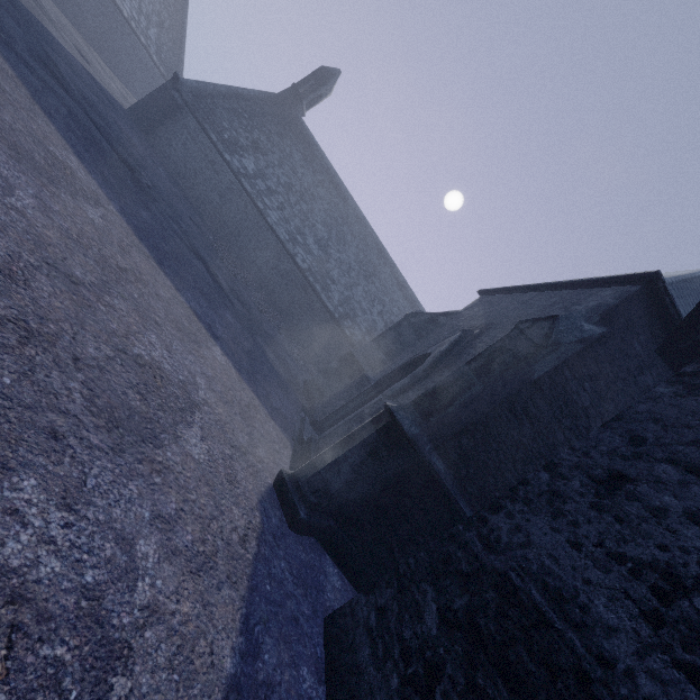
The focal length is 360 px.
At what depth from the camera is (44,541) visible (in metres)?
2.29

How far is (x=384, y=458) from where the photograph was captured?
18.2ft

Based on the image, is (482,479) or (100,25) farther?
(100,25)

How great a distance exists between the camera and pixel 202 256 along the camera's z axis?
12.8 meters

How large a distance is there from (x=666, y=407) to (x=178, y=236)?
12.3 metres

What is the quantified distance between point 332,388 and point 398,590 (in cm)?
889

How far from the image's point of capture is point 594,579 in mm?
3270

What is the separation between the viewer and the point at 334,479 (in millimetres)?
5588

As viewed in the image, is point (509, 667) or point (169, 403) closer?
point (509, 667)

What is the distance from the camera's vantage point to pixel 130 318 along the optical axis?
5174 mm

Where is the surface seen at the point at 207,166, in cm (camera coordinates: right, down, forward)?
(-775, -993, 1946)

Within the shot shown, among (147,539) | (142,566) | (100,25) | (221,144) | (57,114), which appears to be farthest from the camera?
(100,25)

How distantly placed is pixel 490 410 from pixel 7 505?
6502mm

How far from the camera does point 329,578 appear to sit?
5.78 metres

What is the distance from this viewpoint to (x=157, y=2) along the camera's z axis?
2561 centimetres

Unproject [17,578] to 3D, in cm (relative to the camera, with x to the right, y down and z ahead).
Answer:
(-191, 131, 204)

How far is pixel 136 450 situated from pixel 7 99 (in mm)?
6837

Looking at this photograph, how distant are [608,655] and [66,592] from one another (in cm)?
386

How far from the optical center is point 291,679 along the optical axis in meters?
3.55

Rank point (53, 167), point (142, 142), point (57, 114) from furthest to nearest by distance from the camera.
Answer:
point (142, 142) > point (57, 114) > point (53, 167)

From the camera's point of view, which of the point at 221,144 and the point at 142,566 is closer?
the point at 142,566

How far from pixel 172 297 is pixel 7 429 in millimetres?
5215

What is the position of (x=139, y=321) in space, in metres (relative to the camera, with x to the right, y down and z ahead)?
(-3.15, -0.42, 5.36)
